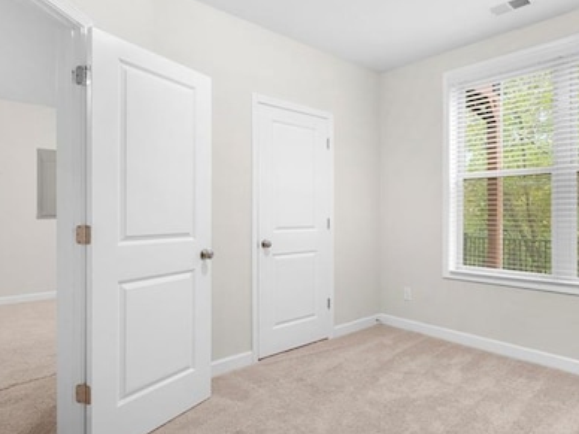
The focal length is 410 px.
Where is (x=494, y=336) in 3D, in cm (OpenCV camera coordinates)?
(170, 99, 321)

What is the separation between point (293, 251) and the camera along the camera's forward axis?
3523mm

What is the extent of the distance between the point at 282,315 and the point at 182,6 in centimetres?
242

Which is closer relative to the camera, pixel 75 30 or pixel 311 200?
pixel 75 30

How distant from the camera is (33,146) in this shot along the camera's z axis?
6.05m

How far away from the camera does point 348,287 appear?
3951 millimetres

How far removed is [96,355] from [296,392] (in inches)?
48.6

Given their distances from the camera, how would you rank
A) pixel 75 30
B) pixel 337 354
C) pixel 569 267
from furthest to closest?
pixel 337 354 → pixel 569 267 → pixel 75 30

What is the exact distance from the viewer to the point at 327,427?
2179mm

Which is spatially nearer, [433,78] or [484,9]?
[484,9]

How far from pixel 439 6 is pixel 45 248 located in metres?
5.86

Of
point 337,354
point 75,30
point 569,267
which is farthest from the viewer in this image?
point 337,354

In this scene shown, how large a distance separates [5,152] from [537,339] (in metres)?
6.55

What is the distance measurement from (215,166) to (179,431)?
1.70 meters

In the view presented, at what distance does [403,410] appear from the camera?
2.32 m

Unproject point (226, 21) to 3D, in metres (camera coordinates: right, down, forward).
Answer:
(-0.45, -1.45, 3.10)

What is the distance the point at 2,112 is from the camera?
5809 millimetres

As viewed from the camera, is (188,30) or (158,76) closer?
(158,76)

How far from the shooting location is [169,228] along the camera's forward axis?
7.80 ft

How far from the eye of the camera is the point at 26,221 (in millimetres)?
6003

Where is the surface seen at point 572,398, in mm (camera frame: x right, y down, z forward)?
(1754, 1127, 2349)

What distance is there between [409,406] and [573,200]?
1896 millimetres

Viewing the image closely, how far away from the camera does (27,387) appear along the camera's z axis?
2927 millimetres
